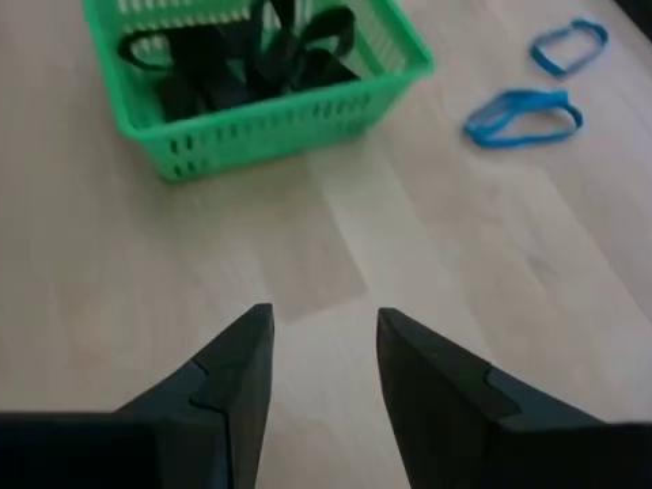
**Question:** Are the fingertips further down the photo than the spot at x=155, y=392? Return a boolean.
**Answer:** false

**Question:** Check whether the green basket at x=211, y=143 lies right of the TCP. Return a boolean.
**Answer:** false

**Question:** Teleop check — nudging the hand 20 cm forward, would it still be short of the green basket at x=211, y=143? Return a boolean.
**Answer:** false

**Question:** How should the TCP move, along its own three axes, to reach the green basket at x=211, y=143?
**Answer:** 4.6 cm to the left; 2.9 cm up; 11.1 cm forward

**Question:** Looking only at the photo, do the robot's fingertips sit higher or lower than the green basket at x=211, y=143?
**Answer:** lower

